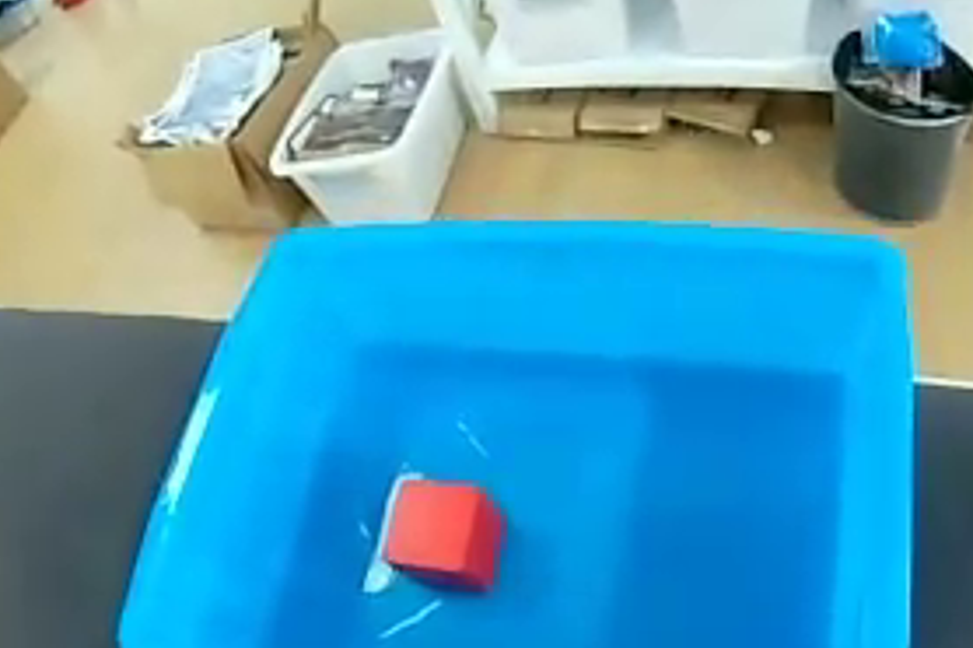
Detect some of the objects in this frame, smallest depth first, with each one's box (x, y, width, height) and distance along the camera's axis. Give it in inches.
red cube: [382, 480, 122, 112]; 9.2 in
white plastic storage box: [270, 32, 196, 192]; 50.9 in

